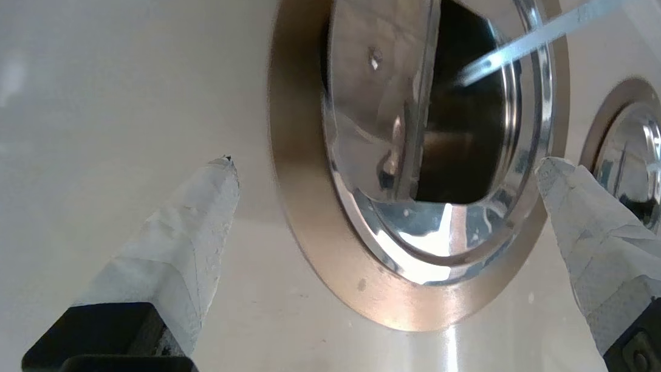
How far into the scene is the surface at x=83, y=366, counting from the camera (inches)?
About 2.5in
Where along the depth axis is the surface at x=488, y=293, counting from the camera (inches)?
About 12.4in
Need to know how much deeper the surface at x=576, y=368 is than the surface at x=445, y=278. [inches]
About 6.2in
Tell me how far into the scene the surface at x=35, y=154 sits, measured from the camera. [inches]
About 5.8in
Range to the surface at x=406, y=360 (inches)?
About 10.4in
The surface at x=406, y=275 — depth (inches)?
About 10.0in
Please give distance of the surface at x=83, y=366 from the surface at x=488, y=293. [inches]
About 12.2in
